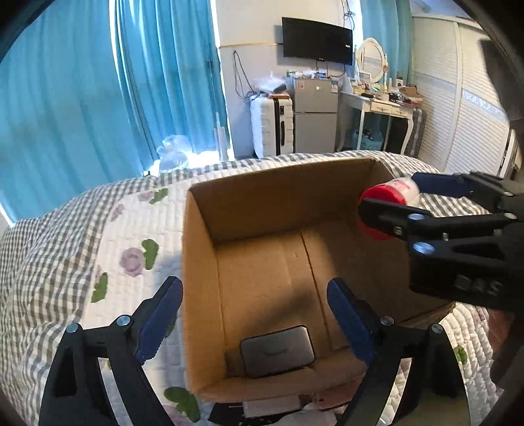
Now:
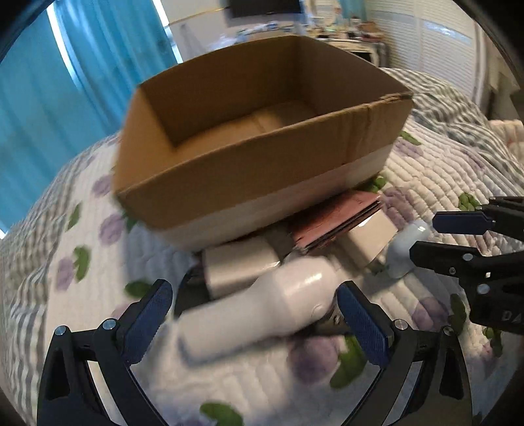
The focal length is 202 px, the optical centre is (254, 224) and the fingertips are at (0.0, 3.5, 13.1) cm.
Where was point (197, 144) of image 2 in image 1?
[240, 257]
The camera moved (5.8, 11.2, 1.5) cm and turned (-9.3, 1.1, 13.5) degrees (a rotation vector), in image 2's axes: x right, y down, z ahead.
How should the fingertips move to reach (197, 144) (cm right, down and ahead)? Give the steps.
Same point in image 1: (240, 257)
Lens distortion: too large to triangulate
Depth: about 24.9 cm
Right of the camera: about -7.6 cm
Down from the camera: about -10.8 cm
From the fingertips = (right, down, depth) - fingertips = (-7.6, -10.8, 24.9) - (0.0, 3.5, 13.1) = (-7.6, -14.3, 11.8) cm
Between the fingers? no
